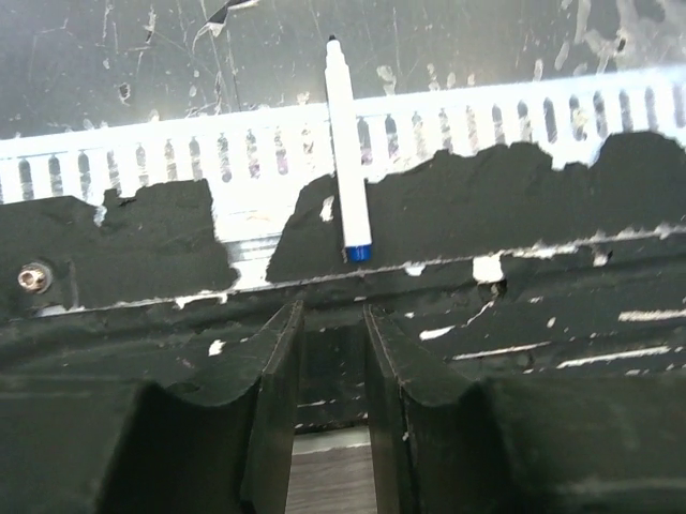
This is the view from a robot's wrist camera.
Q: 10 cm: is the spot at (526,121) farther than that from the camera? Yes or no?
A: yes
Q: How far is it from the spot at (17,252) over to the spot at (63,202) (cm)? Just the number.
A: 2.5
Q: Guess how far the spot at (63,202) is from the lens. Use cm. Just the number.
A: 16.0
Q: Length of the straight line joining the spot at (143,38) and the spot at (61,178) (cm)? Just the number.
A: 6.3
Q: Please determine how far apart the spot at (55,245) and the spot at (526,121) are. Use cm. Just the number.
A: 19.1
